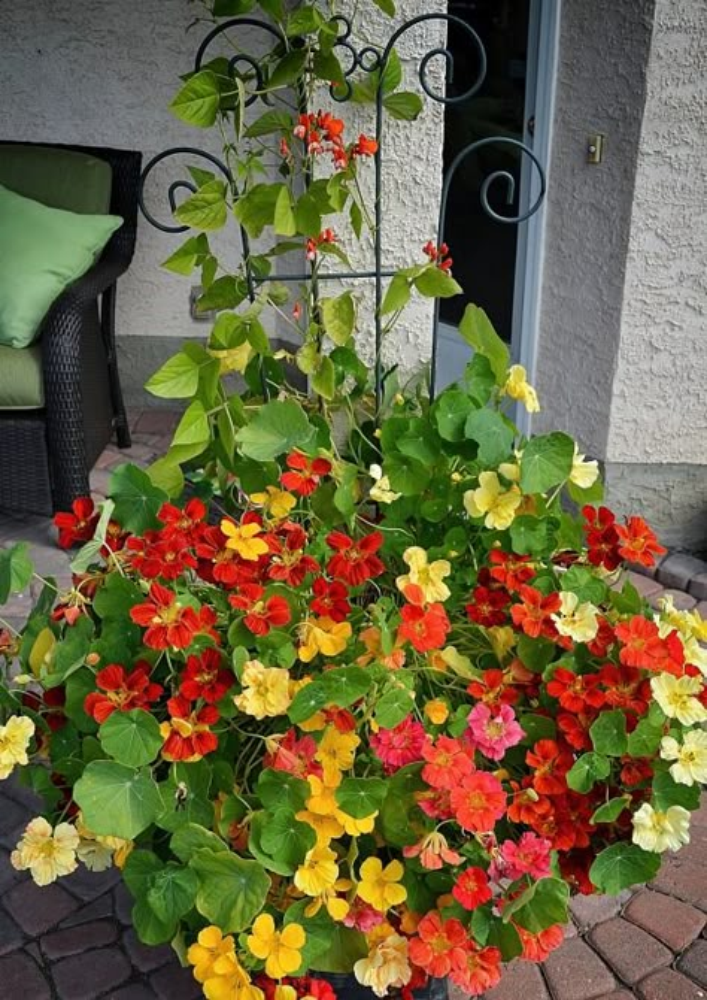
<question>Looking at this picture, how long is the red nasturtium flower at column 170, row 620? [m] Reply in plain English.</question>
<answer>At full length, the red nasturtium flower at column 170, row 620 measures close to 0.07 m.</answer>
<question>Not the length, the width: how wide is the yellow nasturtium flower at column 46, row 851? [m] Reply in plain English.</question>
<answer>The real width of the yellow nasturtium flower at column 46, row 851 is roughly 0.05 m.</answer>
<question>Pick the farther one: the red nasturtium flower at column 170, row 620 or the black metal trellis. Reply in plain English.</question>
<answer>In this photo, of the red nasturtium flower at column 170, row 620 and the black metal trellis, the more distant one is the black metal trellis.</answer>
